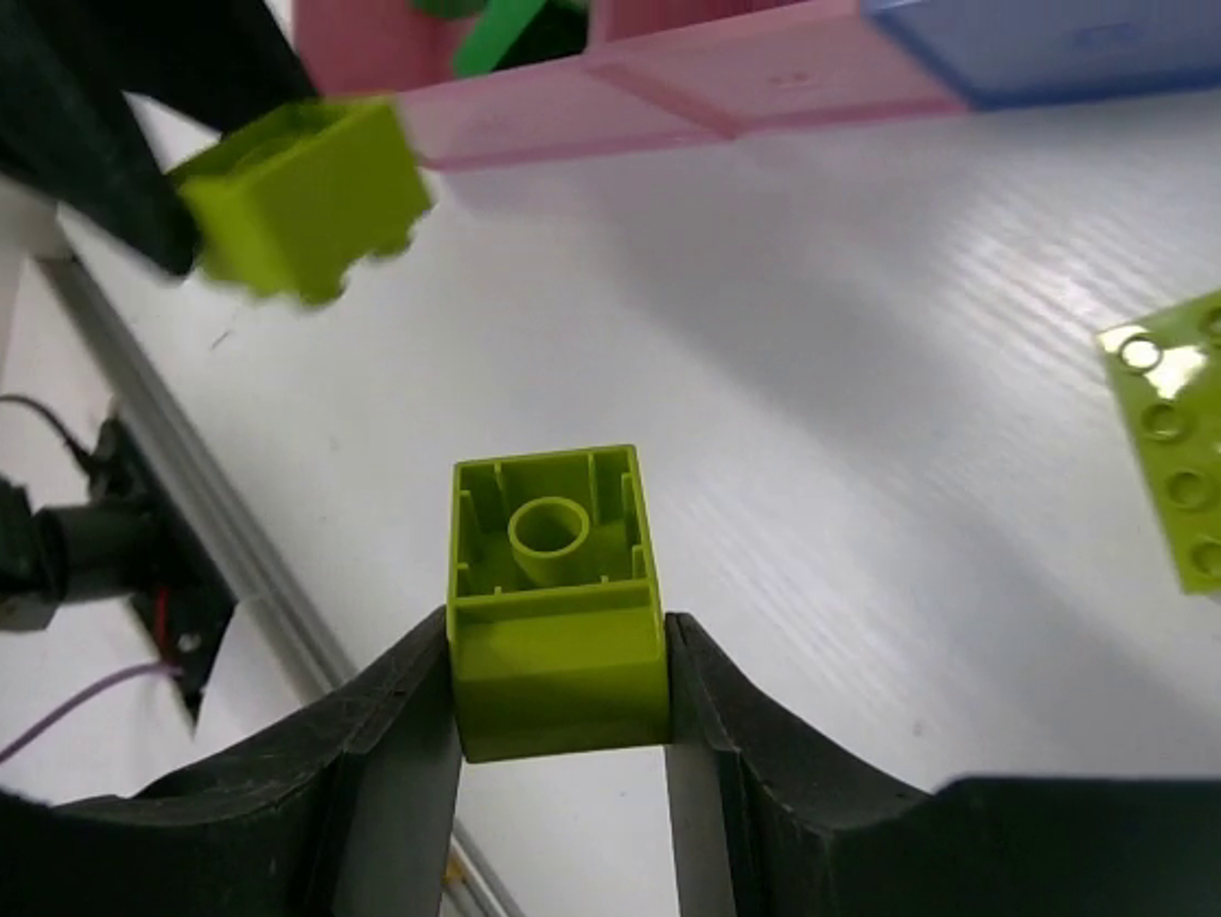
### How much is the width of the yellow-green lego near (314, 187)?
~3.6 centimeters

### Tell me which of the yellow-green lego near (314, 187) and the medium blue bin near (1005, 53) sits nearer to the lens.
the yellow-green lego

